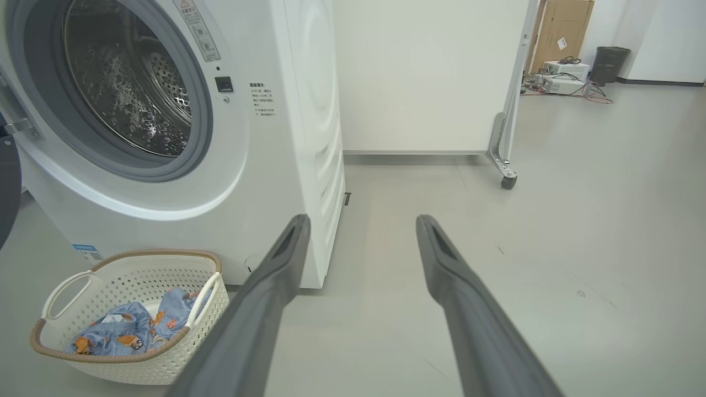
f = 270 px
Q: Which of the surface at (392, 83) or the surface at (551, 165) is the shorter distance from the camera?
A: The nearer one is the surface at (392, 83).
Q: What is the distance between the camera and the surface at (234, 151) in mm?
A: That's 431 mm.
Q: Estimate how far from the lens the surface at (647, 160) is. Report lengths in mm.
A: The camera is 1101 mm from the surface at (647, 160).
Q: Looking at this photo, what's the depth of the surface at (399, 269) in mm?
A: 675 mm or so.
